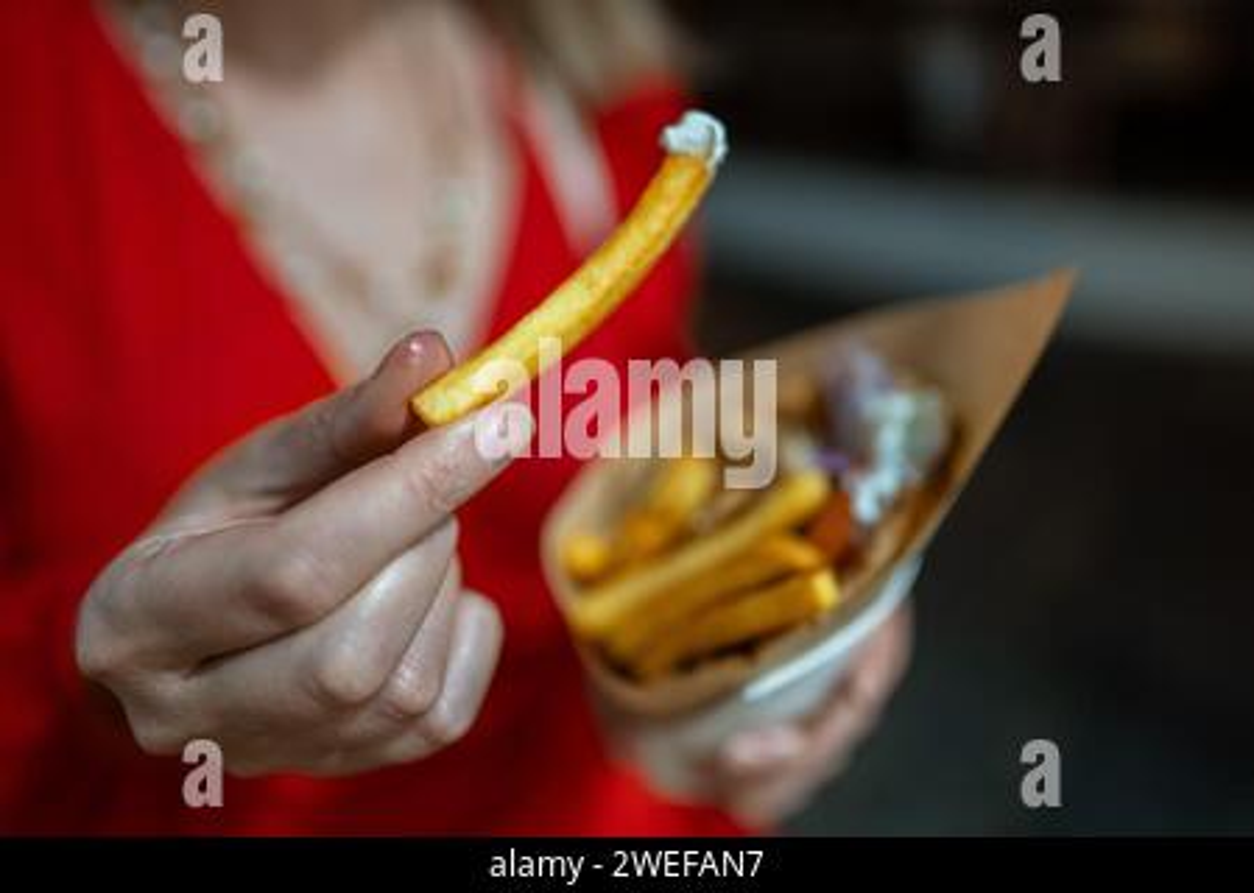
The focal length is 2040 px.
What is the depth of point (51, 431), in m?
0.630
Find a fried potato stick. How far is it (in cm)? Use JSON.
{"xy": [590, 277], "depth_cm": 43.8}
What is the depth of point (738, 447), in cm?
61.7
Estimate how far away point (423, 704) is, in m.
0.446
